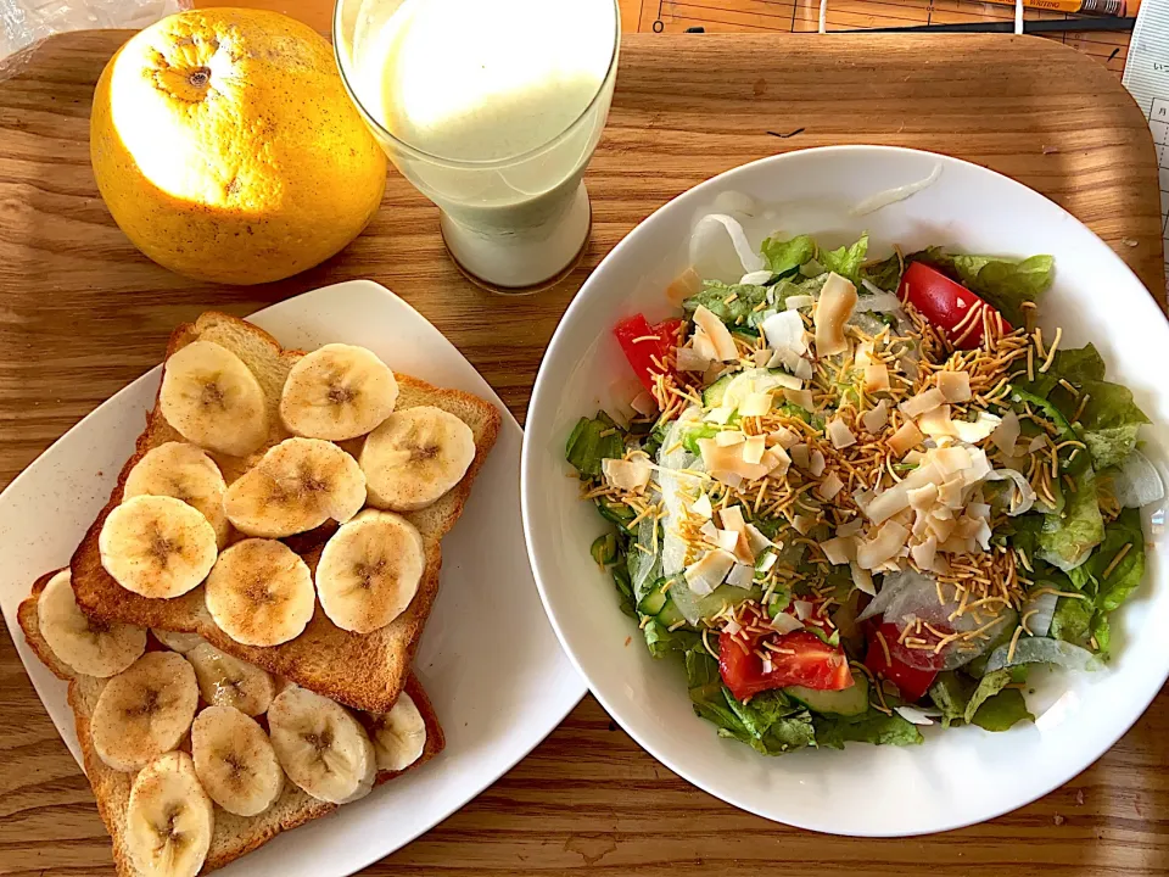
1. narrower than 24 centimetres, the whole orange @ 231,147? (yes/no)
yes
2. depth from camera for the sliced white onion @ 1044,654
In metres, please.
0.499 metres
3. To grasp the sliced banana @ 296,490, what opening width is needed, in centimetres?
3.2 centimetres
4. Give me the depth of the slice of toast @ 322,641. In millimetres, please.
554 millimetres
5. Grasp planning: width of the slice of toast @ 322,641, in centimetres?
13.3 centimetres
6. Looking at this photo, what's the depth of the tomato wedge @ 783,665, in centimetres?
48.9 centimetres
